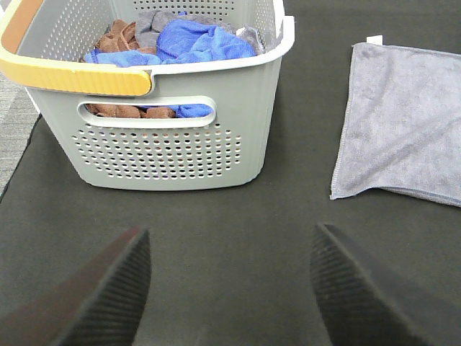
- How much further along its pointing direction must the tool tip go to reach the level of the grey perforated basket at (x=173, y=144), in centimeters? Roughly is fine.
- 23cm
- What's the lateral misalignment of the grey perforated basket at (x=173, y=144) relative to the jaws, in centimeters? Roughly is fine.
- left: 5cm
